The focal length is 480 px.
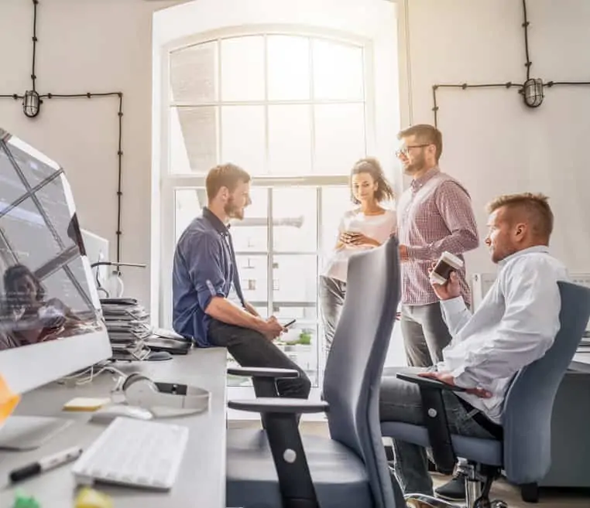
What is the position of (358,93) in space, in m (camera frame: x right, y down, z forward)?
(0.40, -1.01, 3.02)

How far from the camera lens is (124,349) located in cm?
136

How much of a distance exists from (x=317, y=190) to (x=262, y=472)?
2.09 meters

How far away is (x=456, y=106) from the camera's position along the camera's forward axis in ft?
8.70

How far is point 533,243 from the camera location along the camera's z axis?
1.60 meters

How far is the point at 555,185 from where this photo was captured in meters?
2.61

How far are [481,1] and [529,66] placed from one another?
0.45 metres

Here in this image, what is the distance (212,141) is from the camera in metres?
2.97

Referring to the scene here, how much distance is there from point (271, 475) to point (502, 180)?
85.6 inches

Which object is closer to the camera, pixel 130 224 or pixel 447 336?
pixel 447 336

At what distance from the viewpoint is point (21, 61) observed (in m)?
2.70

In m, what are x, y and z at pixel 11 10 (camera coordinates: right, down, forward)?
(-1.59, -1.37, 2.71)

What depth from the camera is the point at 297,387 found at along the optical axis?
5.92 feet

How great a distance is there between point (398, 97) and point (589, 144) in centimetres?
107

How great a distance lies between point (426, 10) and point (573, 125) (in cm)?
103

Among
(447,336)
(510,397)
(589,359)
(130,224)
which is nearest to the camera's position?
(510,397)

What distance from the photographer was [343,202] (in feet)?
9.57

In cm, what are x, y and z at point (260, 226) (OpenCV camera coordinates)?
(-21, -16, 289)

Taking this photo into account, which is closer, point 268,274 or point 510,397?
point 510,397

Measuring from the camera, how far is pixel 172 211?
2873mm

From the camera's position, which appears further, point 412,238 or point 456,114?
point 456,114

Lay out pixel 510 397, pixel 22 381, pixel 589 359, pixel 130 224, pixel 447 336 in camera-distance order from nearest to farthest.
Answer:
pixel 22 381, pixel 510 397, pixel 589 359, pixel 447 336, pixel 130 224

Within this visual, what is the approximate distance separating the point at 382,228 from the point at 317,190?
0.60 m
